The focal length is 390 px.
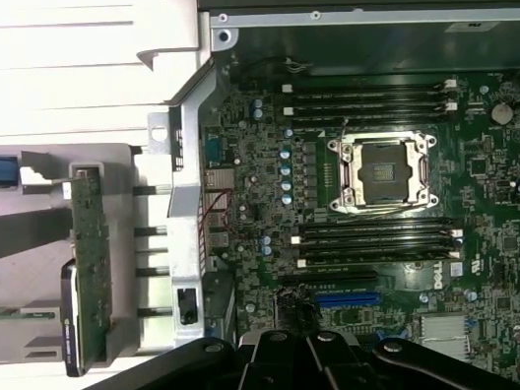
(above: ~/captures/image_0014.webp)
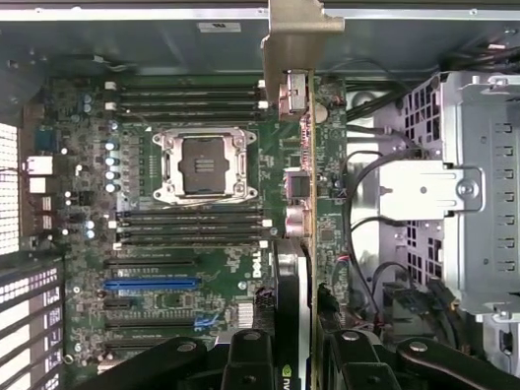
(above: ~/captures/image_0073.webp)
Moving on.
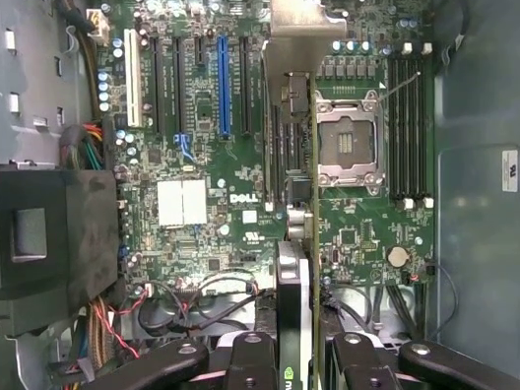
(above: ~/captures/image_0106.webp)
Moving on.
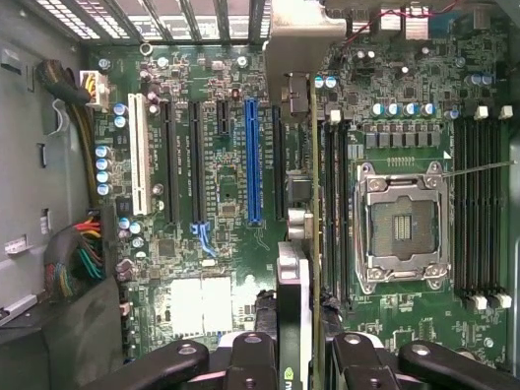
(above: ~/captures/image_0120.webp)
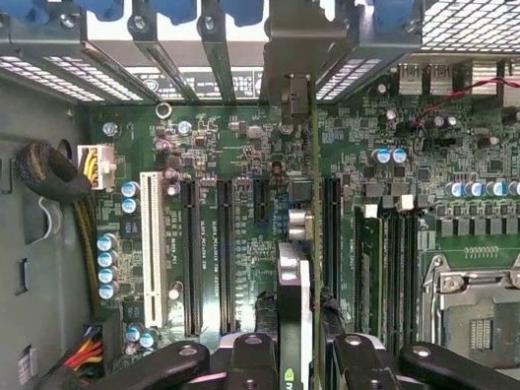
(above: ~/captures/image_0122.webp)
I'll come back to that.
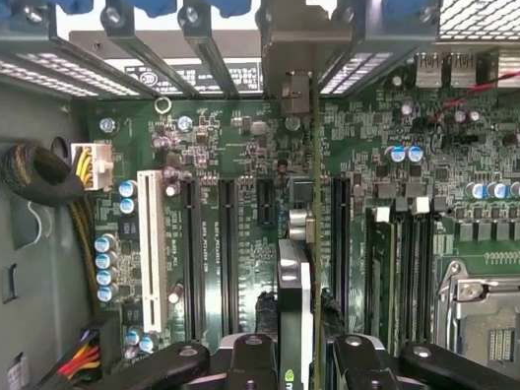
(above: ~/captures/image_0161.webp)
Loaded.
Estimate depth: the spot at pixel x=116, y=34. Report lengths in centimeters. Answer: approximately 10.3 cm
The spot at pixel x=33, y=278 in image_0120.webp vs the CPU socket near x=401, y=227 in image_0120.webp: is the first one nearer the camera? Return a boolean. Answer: true
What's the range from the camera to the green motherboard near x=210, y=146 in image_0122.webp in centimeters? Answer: approximately 22.6 cm
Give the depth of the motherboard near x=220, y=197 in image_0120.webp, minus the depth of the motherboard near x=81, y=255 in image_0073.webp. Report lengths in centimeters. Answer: -9.9 cm
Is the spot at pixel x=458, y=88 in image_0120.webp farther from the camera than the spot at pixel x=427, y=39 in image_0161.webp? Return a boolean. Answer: true
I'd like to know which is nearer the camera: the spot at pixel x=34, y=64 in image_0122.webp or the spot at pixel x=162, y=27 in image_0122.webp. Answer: the spot at pixel x=162, y=27 in image_0122.webp
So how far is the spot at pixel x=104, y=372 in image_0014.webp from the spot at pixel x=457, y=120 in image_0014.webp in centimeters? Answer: approximately 41.8 cm
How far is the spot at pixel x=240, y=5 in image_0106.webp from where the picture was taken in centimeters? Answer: approximately 36.2 cm
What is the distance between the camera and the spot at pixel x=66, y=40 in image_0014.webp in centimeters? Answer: approximately 37.6 cm
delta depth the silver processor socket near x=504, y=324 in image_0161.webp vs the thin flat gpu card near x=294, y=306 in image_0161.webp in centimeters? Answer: approximately 8.4 cm
